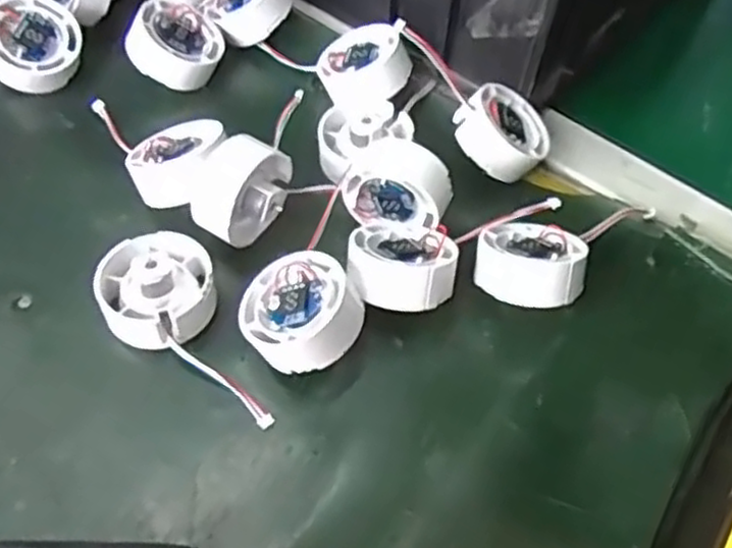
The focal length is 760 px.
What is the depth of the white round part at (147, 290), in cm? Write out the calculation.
Endpoints: (92, 290), (216, 290)
Real size ≈ 6.1 cm
Apparent size = 216 − 92 = 124 px
Depth = focal length × real size / apparent size = 760 × 6.1 / 124 = 37.4 cm
